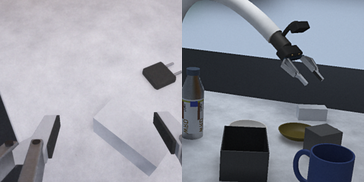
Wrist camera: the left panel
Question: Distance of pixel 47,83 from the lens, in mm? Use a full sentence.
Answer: The camera is separated from pixel 47,83 by 299 millimeters.

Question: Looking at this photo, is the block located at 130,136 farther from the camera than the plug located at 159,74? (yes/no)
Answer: no

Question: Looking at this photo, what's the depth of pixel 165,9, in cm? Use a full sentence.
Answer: Pixel 165,9 is at a depth of 40.3 centimeters.

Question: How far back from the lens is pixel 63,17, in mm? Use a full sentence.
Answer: In this image, the depth of pixel 63,17 is roughly 394 millimeters.

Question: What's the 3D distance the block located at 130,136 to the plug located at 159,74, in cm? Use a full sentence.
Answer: The real-world distance between the block located at 130,136 and the plug located at 159,74 is approximately 11.8 centimeters.

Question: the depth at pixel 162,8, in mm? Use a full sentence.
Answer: Measured from the camera, pixel 162,8 is 406 millimeters away.

